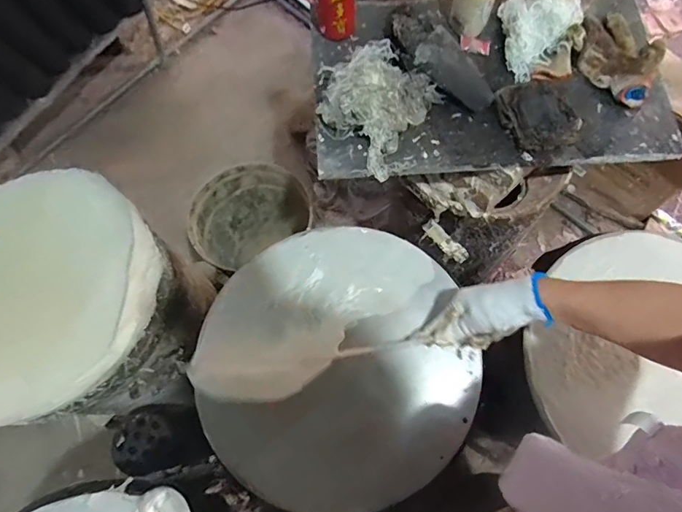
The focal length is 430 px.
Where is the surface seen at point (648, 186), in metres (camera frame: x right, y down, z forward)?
(1.092, -0.246, 1.430)

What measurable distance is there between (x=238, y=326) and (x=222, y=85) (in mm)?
1526

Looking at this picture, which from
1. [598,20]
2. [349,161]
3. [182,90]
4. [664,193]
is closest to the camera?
[349,161]

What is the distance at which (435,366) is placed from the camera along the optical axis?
58.5 cm

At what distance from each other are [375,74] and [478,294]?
1.287 ft

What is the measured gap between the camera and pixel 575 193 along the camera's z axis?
151.2cm

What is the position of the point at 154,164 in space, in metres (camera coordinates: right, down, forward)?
(-0.727, -0.355, 1.863)

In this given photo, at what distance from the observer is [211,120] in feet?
6.151

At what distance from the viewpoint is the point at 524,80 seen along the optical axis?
744 millimetres

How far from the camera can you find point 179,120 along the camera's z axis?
1.875 meters

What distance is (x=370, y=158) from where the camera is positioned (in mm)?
696

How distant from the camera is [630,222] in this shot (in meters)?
1.475

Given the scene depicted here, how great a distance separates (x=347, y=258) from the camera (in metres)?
0.642

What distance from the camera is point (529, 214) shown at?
792 mm

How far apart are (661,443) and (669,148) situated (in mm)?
618

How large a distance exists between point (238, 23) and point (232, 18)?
0.073 meters

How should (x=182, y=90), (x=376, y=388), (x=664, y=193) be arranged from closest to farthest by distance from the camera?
1. (x=376, y=388)
2. (x=664, y=193)
3. (x=182, y=90)

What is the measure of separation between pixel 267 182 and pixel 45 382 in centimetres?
70.5

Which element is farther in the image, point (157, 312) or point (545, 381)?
point (157, 312)

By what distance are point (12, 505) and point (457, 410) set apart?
1.518 m

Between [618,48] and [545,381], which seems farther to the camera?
[618,48]

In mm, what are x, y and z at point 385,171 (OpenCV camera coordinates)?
(74, -132, 691)

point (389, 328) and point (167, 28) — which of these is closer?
point (389, 328)
